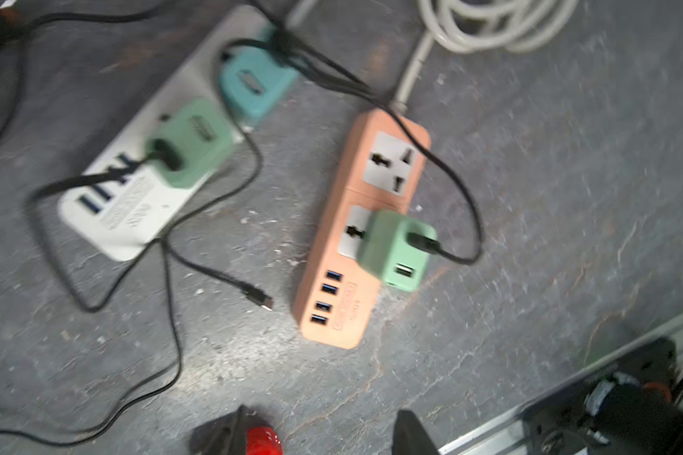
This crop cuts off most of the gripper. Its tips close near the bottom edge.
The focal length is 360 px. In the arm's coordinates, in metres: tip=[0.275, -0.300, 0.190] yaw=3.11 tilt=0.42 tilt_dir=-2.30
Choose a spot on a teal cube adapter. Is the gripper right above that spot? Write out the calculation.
Teal cube adapter: pixel (393, 260)
Where the gripper would land: (249, 277)
Offset right in the picture ≈ 0.076 m
Offset up in the picture ≈ 0.021 m
Picture right, in the arm's axes = (cos(yaw), sin(yaw)) = (cos(3.11), sin(3.11)) = (-1.000, 0.032)
Picture up, in the arm's axes = (-sin(yaw), cos(yaw)) = (-0.032, -1.000)
Move = offset right × picture right + offset up × picture up = 0.076 × (-1.000, 0.032) + 0.021 × (-0.032, -1.000) = (-0.077, -0.019) m
Goal = tip + move = (0.275, -0.300) + (-0.077, -0.019) = (0.198, -0.319) m
Length of the move = √((-0.077)² + (-0.019)²) = 0.079 m
Lined up (within 0.02 m)? 0.079 ≥ 0.02, so no
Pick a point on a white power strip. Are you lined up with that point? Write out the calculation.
White power strip: pixel (118, 214)
Where the gripper would land: (249, 277)
Offset right in the picture ≈ -0.077 m
Offset up in the picture ≈ 0.048 m
Picture right, in the arm's axes = (cos(yaw), sin(yaw)) = (cos(3.11), sin(3.11)) = (-1.000, 0.032)
Picture up, in the arm's axes = (-sin(yaw), cos(yaw)) = (-0.032, -1.000)
Move = offset right × picture right + offset up × picture up = -0.077 × (-1.000, 0.032) + 0.048 × (-0.032, -1.000) = (0.075, -0.050) m
Goal = tip + move = (0.275, -0.300) + (0.075, -0.050) = (0.350, -0.350) m
Length of the move = √(0.075² + (-0.050)²) = 0.090 m
Lined up (within 0.02 m)? 0.090 ≥ 0.02, so no
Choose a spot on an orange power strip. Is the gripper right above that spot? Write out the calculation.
Orange power strip: pixel (383, 161)
Where the gripper would land: (249, 277)
Offset right in the picture ≈ 0.090 m
Offset up in the picture ≈ 0.077 m
Picture right, in the arm's axes = (cos(yaw), sin(yaw)) = (cos(3.11), sin(3.11)) = (-1.000, 0.032)
Picture up, in the arm's axes = (-sin(yaw), cos(yaw)) = (-0.032, -1.000)
Move = offset right × picture right + offset up × picture up = 0.090 × (-1.000, 0.032) + 0.077 × (-0.032, -1.000) = (-0.092, -0.074) m
Goal = tip + move = (0.275, -0.300) + (-0.092, -0.074) = (0.183, -0.374) m
Length of the move = √((-0.092)² + (-0.074)²) = 0.118 m
Lined up (within 0.02 m)? 0.118 ≥ 0.02, so no
